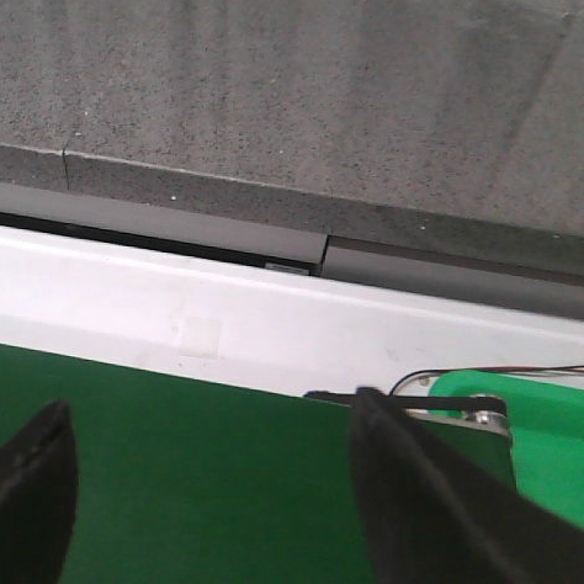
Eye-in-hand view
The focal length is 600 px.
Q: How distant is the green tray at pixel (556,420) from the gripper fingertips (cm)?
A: ~37.8 cm
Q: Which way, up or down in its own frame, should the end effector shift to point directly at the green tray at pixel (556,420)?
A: down
